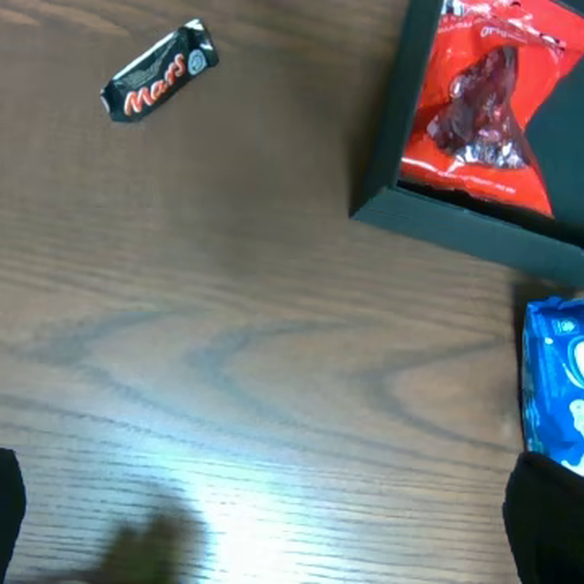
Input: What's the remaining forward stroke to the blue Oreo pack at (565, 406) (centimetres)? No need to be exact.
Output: Approx. 19 centimetres.
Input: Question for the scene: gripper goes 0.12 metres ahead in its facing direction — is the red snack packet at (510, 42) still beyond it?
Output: Yes.
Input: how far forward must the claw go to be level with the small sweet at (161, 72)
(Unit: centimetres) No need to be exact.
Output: Approx. 29 centimetres.
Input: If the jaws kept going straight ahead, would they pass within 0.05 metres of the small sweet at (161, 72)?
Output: No.
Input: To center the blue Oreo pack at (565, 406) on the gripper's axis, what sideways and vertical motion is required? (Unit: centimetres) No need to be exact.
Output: Right 19 centimetres and down 13 centimetres.
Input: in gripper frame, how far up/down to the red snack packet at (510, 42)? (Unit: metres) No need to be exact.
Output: Up 0.07 metres.
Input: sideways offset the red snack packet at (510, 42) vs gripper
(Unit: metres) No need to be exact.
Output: Right 0.16 metres.
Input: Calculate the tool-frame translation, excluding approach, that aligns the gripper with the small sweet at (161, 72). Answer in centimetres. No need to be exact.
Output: Left 6 centimetres and up 5 centimetres.
